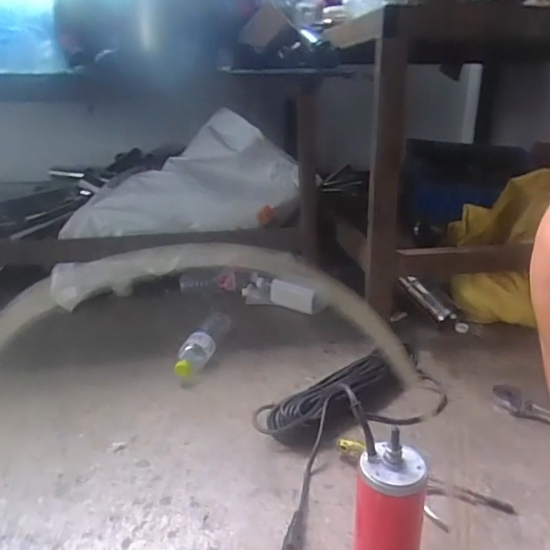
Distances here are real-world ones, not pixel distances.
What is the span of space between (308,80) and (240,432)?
881mm

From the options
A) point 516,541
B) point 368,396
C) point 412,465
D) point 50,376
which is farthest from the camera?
point 50,376

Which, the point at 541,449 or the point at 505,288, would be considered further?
the point at 505,288

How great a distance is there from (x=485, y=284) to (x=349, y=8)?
2.750ft

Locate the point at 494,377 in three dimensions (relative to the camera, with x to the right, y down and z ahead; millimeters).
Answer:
(476, 221, 1080)

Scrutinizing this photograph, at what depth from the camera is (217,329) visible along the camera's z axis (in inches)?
46.64

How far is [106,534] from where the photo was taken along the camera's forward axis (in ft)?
2.270

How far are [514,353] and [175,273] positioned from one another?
2.929ft

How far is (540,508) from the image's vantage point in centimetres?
72.8

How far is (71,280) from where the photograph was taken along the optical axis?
4.350 ft

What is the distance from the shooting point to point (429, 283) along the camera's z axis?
4.182 feet

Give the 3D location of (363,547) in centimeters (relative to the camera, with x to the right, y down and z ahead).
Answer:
(12.7, 39.2, 72.2)

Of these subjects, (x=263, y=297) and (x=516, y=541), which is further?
(x=263, y=297)

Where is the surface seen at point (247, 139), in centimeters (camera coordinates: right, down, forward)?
(-7.4, -36.6, 134.0)

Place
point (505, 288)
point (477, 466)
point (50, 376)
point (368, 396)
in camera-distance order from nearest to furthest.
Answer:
point (477, 466)
point (368, 396)
point (50, 376)
point (505, 288)

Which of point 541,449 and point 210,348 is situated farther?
point 210,348

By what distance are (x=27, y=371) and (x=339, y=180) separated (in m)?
1.488

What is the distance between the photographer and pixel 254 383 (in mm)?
1013

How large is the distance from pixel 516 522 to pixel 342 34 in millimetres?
1067

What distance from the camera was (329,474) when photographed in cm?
79.1

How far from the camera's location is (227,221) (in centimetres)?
139.9

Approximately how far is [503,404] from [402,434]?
24.5cm

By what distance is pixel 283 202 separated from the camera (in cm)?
142.2
